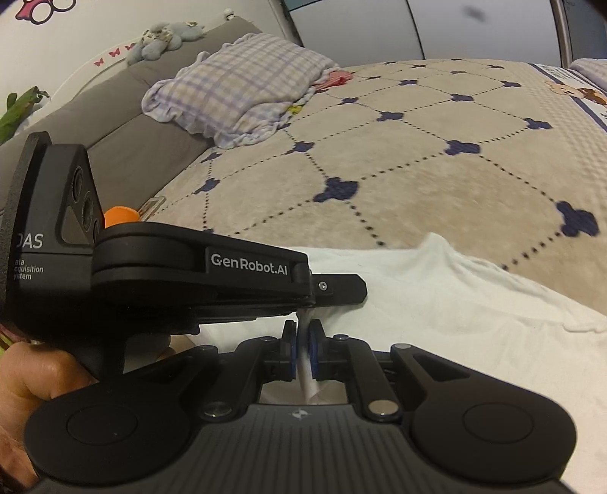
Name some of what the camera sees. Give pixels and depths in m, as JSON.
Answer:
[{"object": "checked pillow", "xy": [247, 84], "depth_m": 0.706}, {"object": "grey headboard", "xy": [125, 133], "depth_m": 0.614}]

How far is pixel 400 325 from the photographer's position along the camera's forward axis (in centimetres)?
19.7

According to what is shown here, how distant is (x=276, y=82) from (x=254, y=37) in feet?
1.240

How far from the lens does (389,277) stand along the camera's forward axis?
228 mm

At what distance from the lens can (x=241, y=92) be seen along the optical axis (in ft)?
2.296

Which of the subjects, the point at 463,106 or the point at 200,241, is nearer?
the point at 200,241

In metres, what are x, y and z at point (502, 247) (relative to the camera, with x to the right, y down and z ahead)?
(0.189, -0.009, 0.214)

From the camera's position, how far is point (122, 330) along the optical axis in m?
0.096

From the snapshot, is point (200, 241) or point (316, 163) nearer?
point (200, 241)

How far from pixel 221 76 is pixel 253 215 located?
0.571 m

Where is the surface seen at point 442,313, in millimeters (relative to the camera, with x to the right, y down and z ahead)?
(108, 42, 191)

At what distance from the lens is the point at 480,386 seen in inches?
2.25

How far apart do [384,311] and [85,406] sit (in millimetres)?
201

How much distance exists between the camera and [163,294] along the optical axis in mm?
79

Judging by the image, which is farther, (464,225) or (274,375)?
(464,225)

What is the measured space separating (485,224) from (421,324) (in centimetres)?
13.6

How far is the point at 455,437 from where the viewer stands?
4.3 centimetres

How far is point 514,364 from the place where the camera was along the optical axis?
14.2cm
